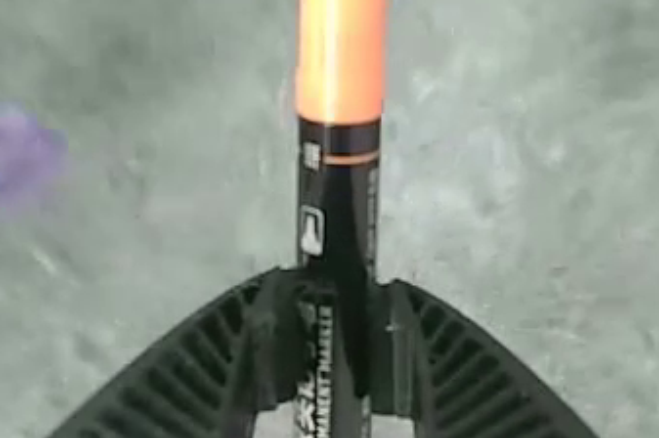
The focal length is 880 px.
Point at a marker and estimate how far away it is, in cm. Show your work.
Position in the image: (341, 81)
Opposite edges: (298, 254), (374, 256)
Size in pixels = √((374 - 298)² + (256 - 254)²) = 76 px
Physical size ≈ 1.1 cm
Distance from the camera = focal length × physical size / size in pixels = 880 × 1.1 / 76 = 12.7 cm
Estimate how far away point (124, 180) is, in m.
0.224
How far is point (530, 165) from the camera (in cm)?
22.8
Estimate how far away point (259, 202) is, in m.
0.227
